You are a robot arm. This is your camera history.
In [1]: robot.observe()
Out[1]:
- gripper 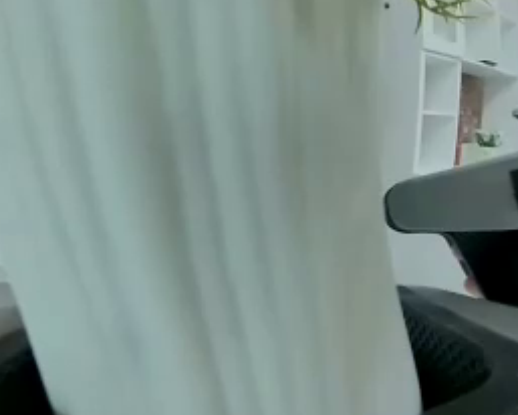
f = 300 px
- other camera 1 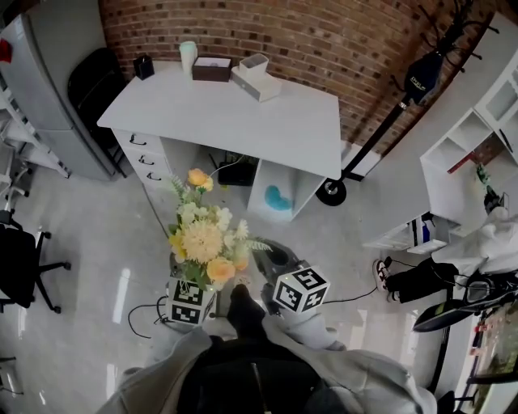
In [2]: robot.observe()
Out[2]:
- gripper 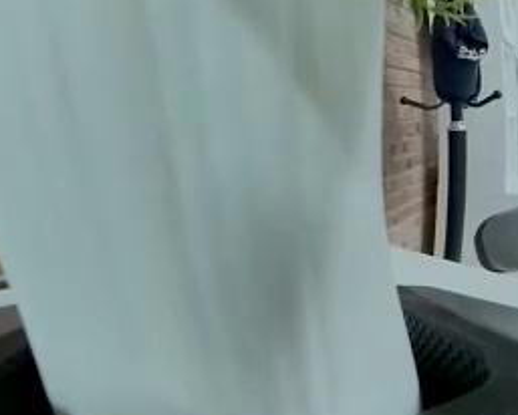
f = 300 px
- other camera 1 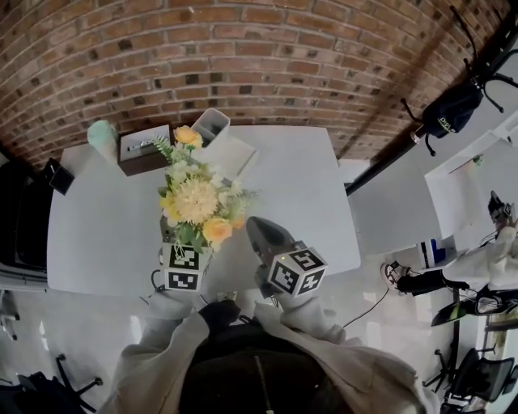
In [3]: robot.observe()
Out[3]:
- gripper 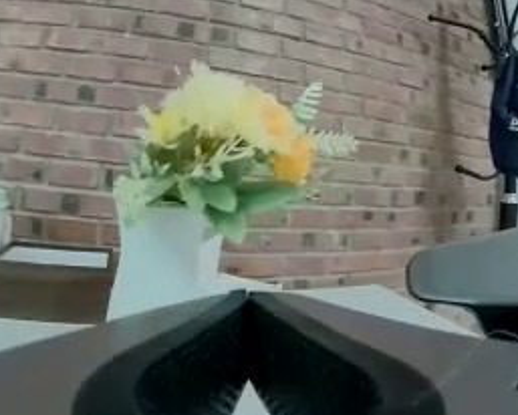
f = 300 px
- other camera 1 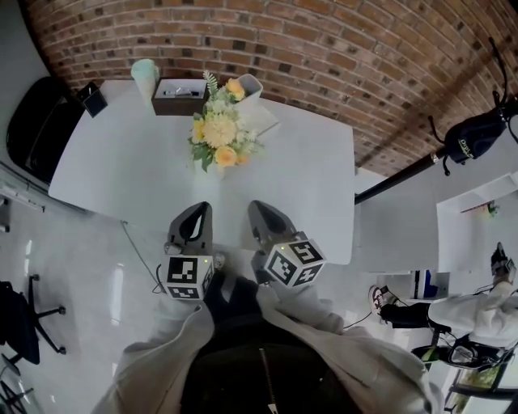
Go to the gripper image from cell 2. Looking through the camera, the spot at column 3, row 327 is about 0.8 ft away.
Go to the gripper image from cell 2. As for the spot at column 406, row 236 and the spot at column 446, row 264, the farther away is the spot at column 406, row 236.
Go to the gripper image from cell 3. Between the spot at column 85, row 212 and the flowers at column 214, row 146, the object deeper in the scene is the spot at column 85, row 212.
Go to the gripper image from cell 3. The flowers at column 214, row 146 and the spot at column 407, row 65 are 2.9 ft apart.
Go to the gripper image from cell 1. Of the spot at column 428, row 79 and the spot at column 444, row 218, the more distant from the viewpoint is the spot at column 428, row 79.
